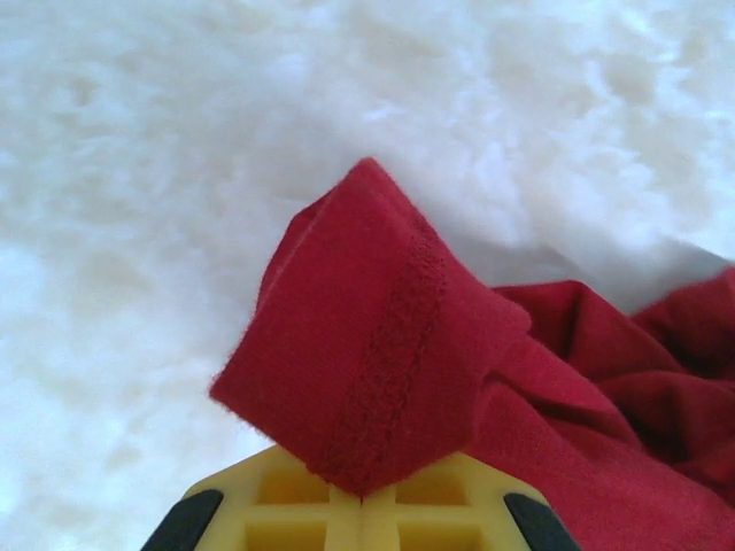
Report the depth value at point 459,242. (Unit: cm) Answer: 22.5 cm
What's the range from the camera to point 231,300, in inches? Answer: 7.7 in
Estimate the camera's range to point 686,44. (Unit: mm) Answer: 282 mm
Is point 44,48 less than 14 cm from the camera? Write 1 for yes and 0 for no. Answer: 0
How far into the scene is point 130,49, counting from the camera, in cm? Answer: 20.5 cm
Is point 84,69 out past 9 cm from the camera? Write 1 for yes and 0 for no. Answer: 1
